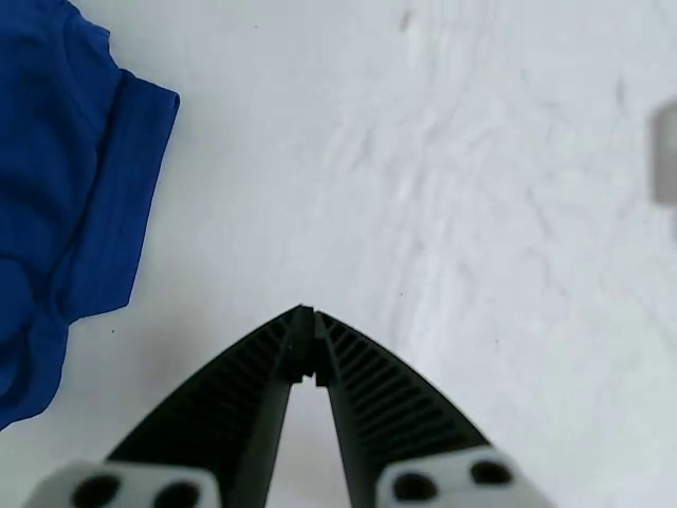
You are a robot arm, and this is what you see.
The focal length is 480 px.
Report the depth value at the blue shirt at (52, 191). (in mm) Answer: 209
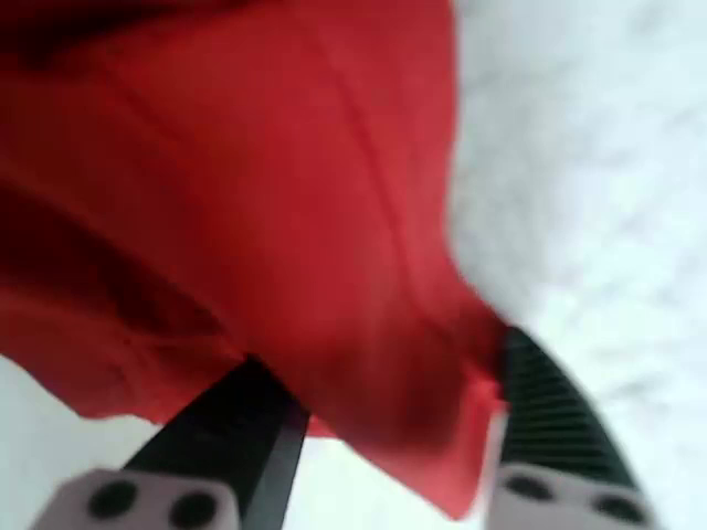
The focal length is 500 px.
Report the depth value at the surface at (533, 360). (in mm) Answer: 113
